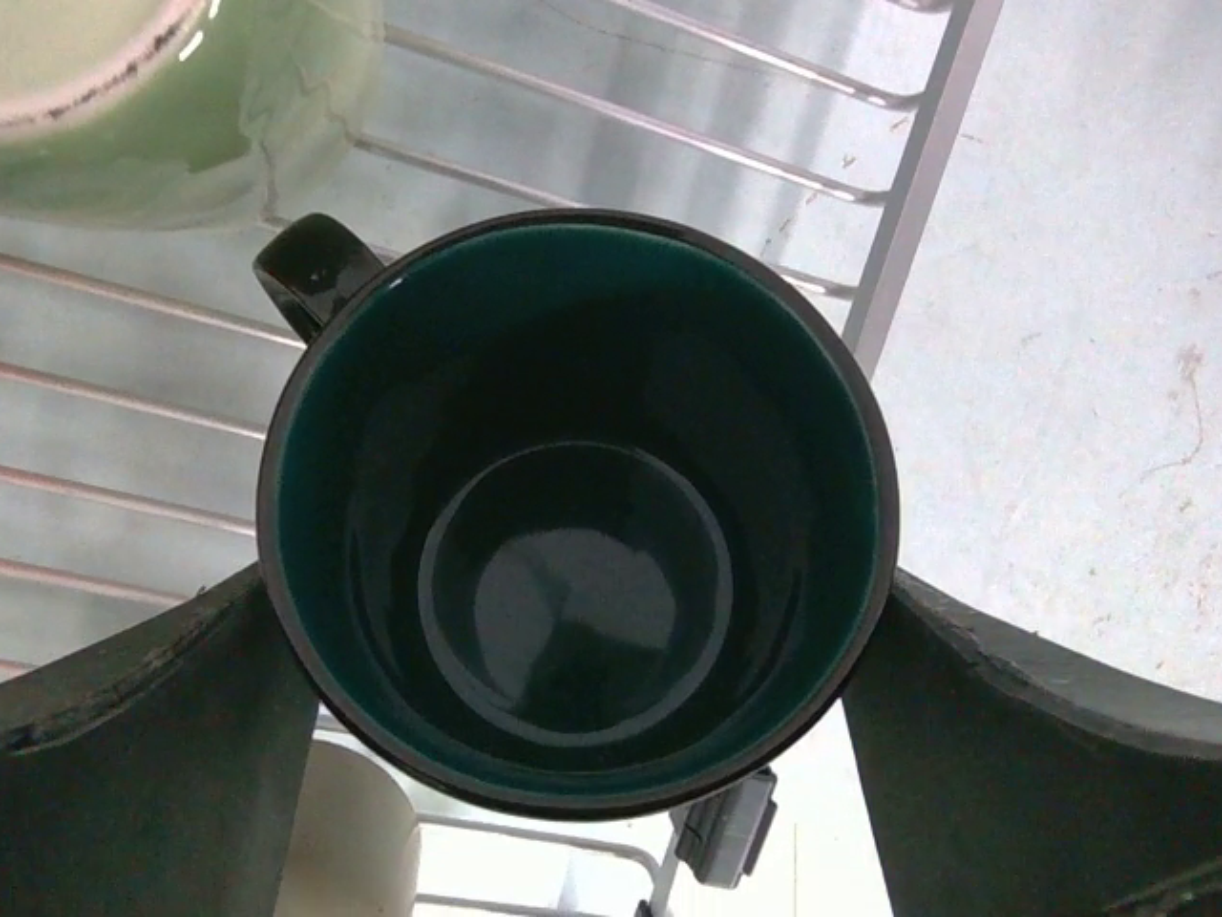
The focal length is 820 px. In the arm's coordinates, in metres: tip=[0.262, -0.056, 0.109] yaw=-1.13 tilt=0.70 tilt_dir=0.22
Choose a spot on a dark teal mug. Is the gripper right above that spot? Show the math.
Dark teal mug: at (581, 488)
Where the gripper would land: (581, 552)
Gap right in the picture ≈ 0.001 m
Gap up in the picture ≈ 0.011 m
Picture right, in the arm's axes = (cos(yaw), sin(yaw)) = (cos(-1.13), sin(-1.13)) = (0.427, -0.904)
Picture up, in the arm's axes = (-sin(yaw), cos(yaw)) = (0.904, 0.427)
Move = gap right × picture right + gap up × picture up = 0.001 × (0.427, -0.904) + 0.011 × (0.904, 0.427) = (0.010, 0.004) m
Target = tip + move = (0.262, -0.056) + (0.010, 0.004) = (0.272, -0.052) m
Length of the move = √(0.010² + 0.004²) = 0.011 m
Lined up (within 0.02 m)? 0.011 < 0.02, so yes
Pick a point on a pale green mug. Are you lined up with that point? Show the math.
Pale green mug: at (98, 113)
Where the gripper would land: (581, 552)
Gap right in the picture ≈ -0.064 m
Gap up in the picture ≈ 0.069 m
Picture right, in the arm's axes = (cos(yaw), sin(yaw)) = (cos(-1.13), sin(-1.13)) = (0.427, -0.904)
Picture up, in the arm's axes = (-sin(yaw), cos(yaw)) = (0.904, 0.427)
Move = gap right × picture right + gap up × picture up = -0.064 × (0.427, -0.904) + 0.069 × (0.904, 0.427) = (0.035, 0.087) m
Target = tip + move = (0.262, -0.056) + (0.035, 0.087) = (0.297, 0.031) m
Length of the move = √(0.035² + 0.087²) = 0.094 m
Lined up (within 0.02 m)? 0.094 ≥ 0.02, so no
